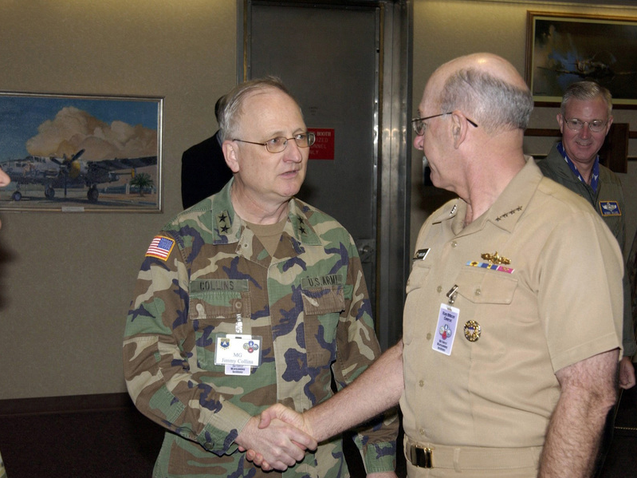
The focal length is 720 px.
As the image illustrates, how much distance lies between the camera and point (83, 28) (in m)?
5.70

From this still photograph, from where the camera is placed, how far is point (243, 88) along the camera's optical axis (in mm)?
2227

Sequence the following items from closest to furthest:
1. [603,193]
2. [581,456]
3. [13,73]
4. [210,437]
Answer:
[581,456] < [210,437] < [603,193] < [13,73]

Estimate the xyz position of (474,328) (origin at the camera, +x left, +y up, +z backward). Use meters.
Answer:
(-0.36, -0.21, -1.65)

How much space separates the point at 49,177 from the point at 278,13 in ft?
7.44

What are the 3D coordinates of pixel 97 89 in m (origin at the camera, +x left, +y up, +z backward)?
(1.73, 1.17, -5.75)

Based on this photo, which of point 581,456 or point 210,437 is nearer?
point 581,456

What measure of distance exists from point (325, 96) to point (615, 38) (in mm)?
2710

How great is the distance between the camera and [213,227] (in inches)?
85.4

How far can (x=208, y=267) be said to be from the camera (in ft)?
6.93

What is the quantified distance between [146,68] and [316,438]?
441 centimetres

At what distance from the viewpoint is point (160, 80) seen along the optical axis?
583 centimetres

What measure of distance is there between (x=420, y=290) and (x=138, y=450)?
3.73 m

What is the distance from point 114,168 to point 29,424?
2.06 m

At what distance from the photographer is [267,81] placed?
2.24 m

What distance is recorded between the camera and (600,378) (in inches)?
59.0

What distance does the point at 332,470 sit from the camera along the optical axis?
2169 millimetres

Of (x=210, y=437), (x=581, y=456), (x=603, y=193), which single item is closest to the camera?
(x=581, y=456)

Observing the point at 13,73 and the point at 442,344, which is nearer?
the point at 442,344

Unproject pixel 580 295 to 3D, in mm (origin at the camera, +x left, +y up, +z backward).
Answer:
(-556, -120, -1499)

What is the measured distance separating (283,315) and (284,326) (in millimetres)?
33

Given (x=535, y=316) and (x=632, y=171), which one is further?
(x=632, y=171)

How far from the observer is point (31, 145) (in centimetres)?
570
